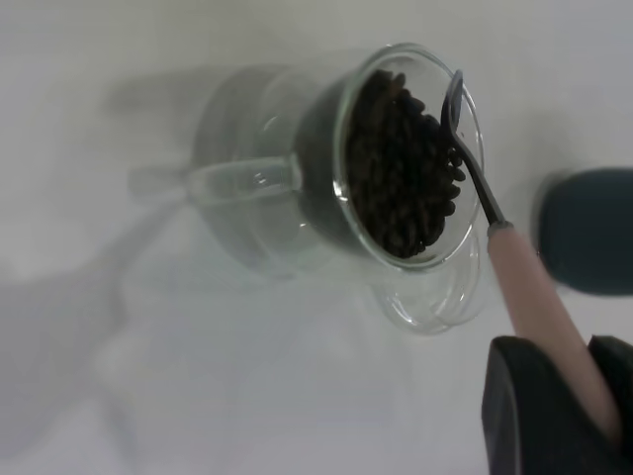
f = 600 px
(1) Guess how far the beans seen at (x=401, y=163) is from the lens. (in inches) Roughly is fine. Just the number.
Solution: 10
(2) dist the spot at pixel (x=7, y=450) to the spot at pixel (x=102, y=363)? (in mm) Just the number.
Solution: 44
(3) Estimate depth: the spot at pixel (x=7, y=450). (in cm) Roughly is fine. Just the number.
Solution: 22
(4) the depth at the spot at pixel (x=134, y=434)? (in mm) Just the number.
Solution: 251
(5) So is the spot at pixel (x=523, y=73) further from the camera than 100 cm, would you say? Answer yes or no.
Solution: no
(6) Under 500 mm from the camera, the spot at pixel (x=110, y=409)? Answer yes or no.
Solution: yes
